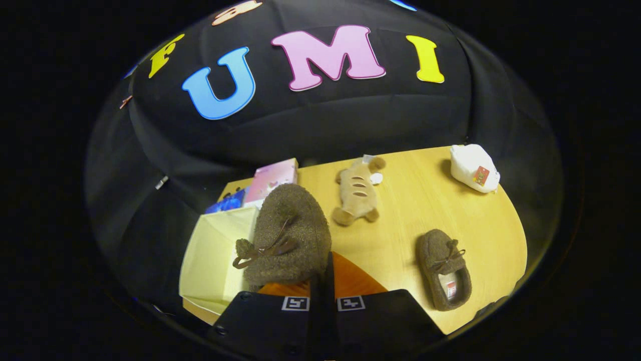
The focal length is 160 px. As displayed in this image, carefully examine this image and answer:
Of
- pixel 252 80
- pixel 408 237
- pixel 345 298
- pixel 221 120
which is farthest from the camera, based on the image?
pixel 221 120

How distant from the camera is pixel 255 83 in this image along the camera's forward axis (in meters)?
0.444

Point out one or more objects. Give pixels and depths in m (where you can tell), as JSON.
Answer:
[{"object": "brown fuzzy shoe", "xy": [290, 230]}, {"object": "pink box", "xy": [273, 180], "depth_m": 0.481}, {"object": "wooden table", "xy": [415, 210], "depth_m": 0.390}, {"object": "tan plush toy", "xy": [356, 193], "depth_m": 0.409}]

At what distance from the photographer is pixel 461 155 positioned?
0.351m

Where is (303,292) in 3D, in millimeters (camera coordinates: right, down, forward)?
(-13, 71, 78)

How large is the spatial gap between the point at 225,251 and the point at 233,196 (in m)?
0.261

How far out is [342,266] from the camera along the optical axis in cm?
10.9

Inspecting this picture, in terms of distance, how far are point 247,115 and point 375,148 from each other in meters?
0.560

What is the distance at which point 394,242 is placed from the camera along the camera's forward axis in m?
0.345

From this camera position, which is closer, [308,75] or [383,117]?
[308,75]

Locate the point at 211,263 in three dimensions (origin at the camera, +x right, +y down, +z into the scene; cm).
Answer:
(-30.3, 23.5, 31.4)

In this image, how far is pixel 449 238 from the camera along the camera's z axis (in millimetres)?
260

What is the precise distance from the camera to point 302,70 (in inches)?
16.82

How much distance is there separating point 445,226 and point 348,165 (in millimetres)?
416

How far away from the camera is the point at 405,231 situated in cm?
35.5

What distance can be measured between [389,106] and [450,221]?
1.689 ft

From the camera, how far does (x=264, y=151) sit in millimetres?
673

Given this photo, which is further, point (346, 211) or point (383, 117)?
point (383, 117)
